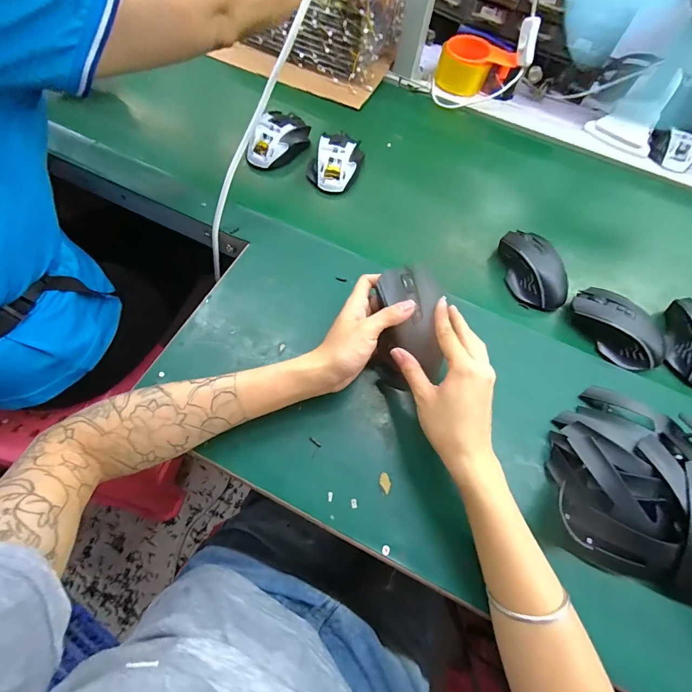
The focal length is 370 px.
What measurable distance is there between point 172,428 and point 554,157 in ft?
2.835

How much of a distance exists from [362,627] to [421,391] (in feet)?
0.990

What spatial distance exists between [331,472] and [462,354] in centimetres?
16.8

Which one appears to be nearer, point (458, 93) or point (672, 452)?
point (672, 452)

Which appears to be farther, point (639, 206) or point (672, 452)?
point (639, 206)

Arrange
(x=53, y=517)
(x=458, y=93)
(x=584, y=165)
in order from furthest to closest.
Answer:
(x=584, y=165) → (x=458, y=93) → (x=53, y=517)

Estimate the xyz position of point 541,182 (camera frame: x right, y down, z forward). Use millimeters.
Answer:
(424, -355, 796)

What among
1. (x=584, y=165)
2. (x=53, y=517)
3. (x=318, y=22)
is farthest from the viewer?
(x=584, y=165)

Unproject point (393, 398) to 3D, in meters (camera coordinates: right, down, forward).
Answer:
(0.052, 0.057, 0.400)

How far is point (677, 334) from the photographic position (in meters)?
0.454

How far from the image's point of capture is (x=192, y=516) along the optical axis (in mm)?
1001

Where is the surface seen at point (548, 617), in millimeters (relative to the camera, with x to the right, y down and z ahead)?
(150, 201, 274)

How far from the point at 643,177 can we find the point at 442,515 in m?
0.761

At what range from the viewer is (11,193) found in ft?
1.243

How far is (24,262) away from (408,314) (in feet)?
1.506

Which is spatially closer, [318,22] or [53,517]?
[53,517]

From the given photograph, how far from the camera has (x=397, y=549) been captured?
334 millimetres

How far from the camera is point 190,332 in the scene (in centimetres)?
41.3

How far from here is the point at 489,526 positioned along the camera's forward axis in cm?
29.3

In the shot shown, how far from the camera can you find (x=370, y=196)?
0.870 meters

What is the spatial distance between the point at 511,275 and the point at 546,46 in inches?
18.47

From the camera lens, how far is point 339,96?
629 mm

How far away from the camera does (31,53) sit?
0.326 m
